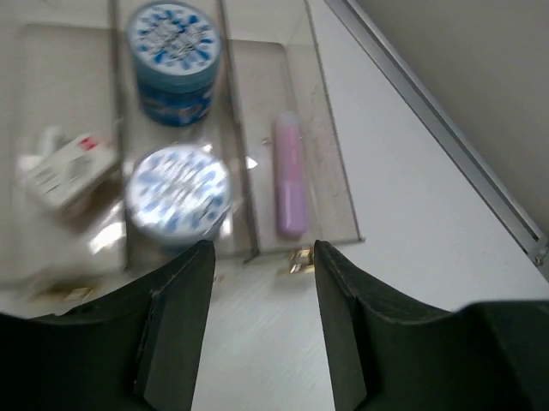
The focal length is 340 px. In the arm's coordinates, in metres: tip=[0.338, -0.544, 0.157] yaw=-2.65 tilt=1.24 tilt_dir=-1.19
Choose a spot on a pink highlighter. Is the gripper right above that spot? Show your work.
Pink highlighter: at (290, 180)
Spot straight below the gripper: (218, 283)
Gap right in the picture ≈ 0.058 m
Gap up in the picture ≈ 0.093 m
Picture right, in the arm's axes = (cos(yaw), sin(yaw)) = (cos(-2.65), sin(-2.65)) = (-0.882, -0.472)
Picture up, in the arm's axes = (-sin(yaw), cos(yaw)) = (0.472, -0.882)
Move = gap right × picture right + gap up × picture up = 0.058 × (-0.882, -0.472) + 0.093 × (0.472, -0.882) = (-0.007, -0.109) m
New position = tip + move = (0.338, -0.544) + (-0.007, -0.109) = (0.331, -0.653) m
Length of the move = √((-0.007)² + (-0.109)²) = 0.109 m
Lined up (within 0.02 m)? 0.109 ≥ 0.02, so no
